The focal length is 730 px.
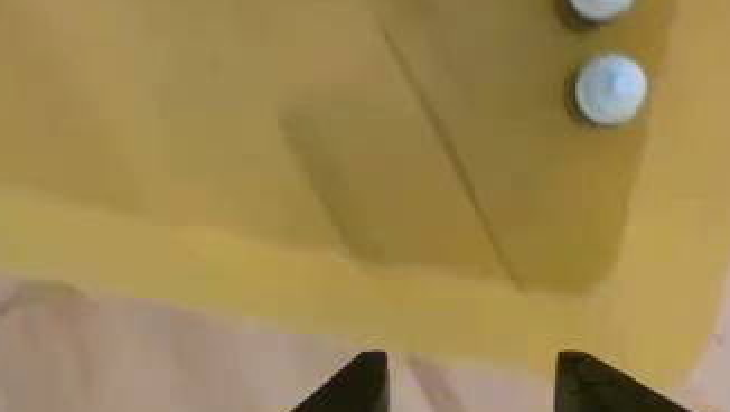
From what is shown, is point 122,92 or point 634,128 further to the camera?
point 122,92

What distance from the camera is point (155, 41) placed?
0.245 m

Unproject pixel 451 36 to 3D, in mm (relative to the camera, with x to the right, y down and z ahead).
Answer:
(28, -53, 232)

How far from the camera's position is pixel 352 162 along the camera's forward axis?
240 mm

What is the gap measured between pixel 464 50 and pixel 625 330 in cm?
10.4

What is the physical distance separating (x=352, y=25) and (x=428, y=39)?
0.080 feet

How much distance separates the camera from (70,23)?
0.817 ft

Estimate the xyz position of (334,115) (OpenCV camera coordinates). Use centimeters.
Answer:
(-0.9, -2.9, 23.9)

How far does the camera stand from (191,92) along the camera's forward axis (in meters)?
0.245

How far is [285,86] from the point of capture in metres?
0.241

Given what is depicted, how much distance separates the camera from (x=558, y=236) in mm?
232

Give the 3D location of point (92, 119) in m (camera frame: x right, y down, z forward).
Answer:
(-0.089, -0.028, 0.251)

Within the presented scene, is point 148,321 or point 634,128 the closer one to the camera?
point 634,128

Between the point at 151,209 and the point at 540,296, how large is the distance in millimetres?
133

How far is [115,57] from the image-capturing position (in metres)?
0.248

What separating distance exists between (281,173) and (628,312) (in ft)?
0.402

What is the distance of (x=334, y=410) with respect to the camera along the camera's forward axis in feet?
0.271

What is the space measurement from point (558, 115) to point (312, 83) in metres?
0.079

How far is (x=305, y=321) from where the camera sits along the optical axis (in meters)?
0.246

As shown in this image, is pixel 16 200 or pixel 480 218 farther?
pixel 16 200

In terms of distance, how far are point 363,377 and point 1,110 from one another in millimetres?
208
